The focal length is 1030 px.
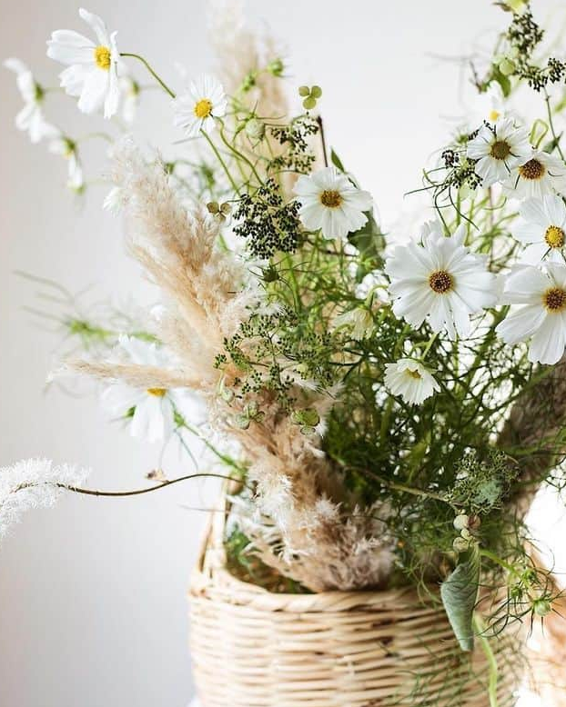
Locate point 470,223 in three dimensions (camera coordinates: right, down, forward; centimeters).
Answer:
(13, -9, 70)

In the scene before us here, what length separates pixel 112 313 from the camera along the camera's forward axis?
123cm

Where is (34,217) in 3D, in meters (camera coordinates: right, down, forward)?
(-0.30, -0.16, 1.25)

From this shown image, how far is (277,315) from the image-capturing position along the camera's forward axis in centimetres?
67

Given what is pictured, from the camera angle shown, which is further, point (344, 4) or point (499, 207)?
point (344, 4)

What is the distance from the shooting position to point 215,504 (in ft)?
3.67

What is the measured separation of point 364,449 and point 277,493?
12 cm

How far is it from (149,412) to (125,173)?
0.20m

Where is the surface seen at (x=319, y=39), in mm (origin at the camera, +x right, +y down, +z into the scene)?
(42, -357, 1190)

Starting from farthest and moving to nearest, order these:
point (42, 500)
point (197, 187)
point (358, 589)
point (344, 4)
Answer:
point (344, 4), point (197, 187), point (358, 589), point (42, 500)

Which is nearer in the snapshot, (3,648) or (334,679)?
(334,679)

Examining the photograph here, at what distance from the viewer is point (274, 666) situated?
29.2 inches

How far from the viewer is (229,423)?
670 mm

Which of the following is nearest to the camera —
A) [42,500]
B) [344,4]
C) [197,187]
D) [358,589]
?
[42,500]

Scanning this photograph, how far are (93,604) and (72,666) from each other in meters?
0.09

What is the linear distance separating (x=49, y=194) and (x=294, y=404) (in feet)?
2.20

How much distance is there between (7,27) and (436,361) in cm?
78

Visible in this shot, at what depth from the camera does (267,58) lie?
792mm

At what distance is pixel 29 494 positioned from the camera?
63 centimetres

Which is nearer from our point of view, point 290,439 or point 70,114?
point 290,439

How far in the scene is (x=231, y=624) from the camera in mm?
757

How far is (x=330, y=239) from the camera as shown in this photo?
64cm

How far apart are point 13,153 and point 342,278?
64cm
